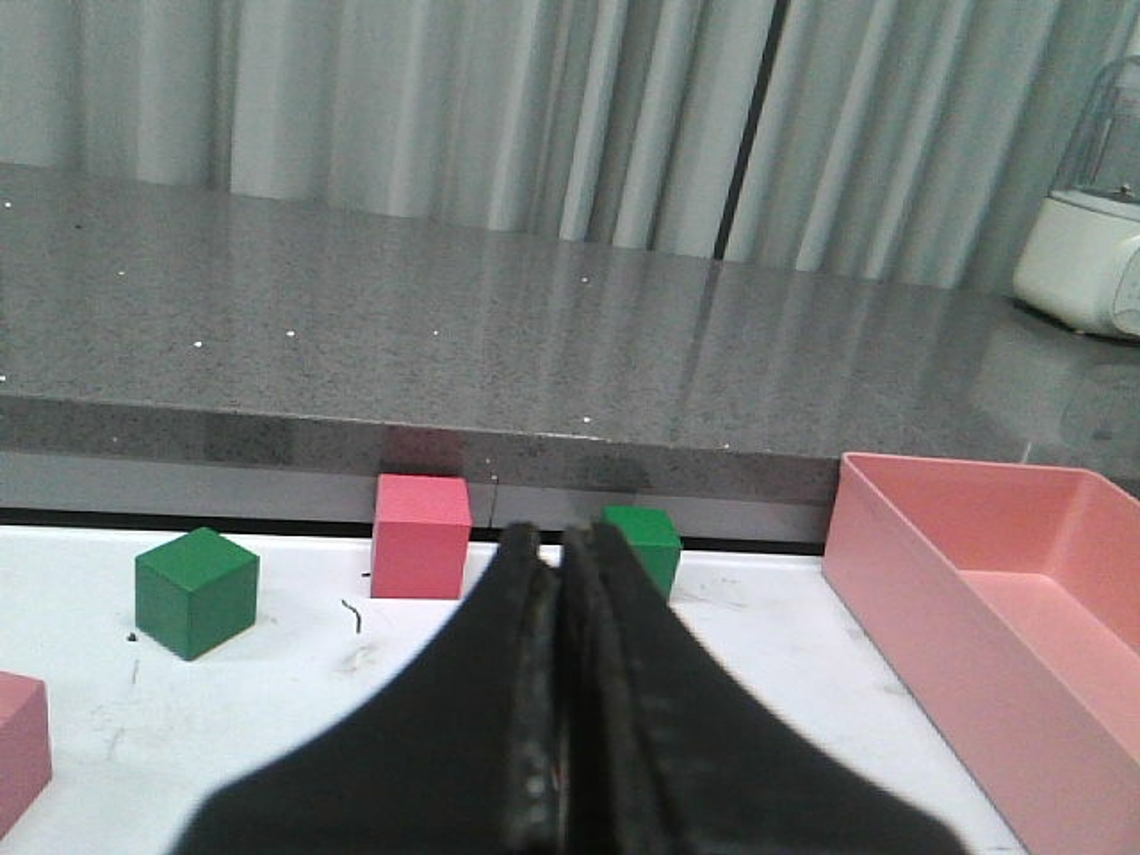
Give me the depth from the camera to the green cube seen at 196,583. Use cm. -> The camera is 48.3 cm from the green cube seen at 196,583.
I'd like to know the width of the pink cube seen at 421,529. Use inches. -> It's about 2.3 in across.
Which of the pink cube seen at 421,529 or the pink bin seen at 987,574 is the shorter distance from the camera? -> The pink cube is nearer.
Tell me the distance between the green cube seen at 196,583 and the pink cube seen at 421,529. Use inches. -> My estimate is 5.3 in.
